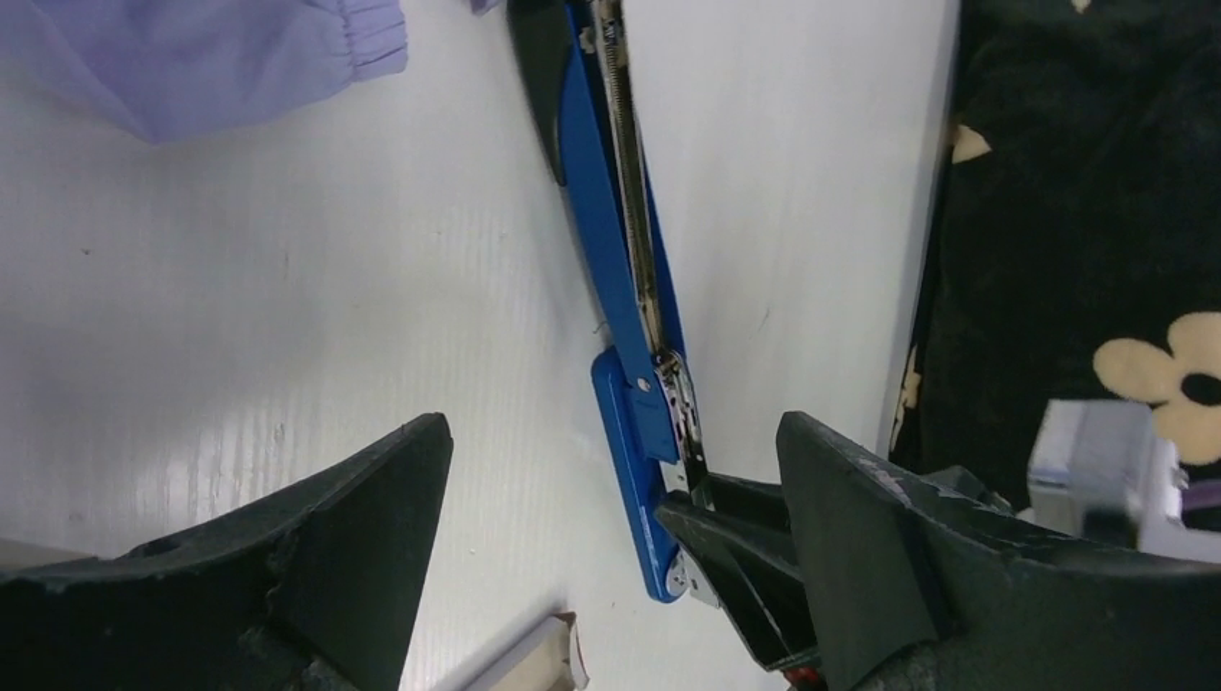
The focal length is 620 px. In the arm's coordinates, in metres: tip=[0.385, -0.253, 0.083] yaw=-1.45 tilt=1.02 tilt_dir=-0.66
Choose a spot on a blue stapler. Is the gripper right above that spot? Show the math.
Blue stapler: at (570, 36)
Where the gripper would land: (441, 373)
Offset right in the picture ≈ 0.036 m
Offset up in the picture ≈ 0.099 m
Picture right, in the arm's axes = (cos(yaw), sin(yaw)) = (cos(-1.45), sin(-1.45)) = (0.121, -0.993)
Picture up, in the arm's axes = (-sin(yaw), cos(yaw)) = (0.993, 0.121)
Move = offset right · picture right + offset up · picture up = 0.036 · (0.121, -0.993) + 0.099 · (0.993, 0.121) = (0.103, -0.024) m
New position = tip + move = (0.385, -0.253) + (0.103, -0.024) = (0.488, -0.277) m
Length of the move = √(0.103² + (-0.024)²) = 0.106 m
Lined up (within 0.02 m)? 0.106 ≥ 0.02, so no
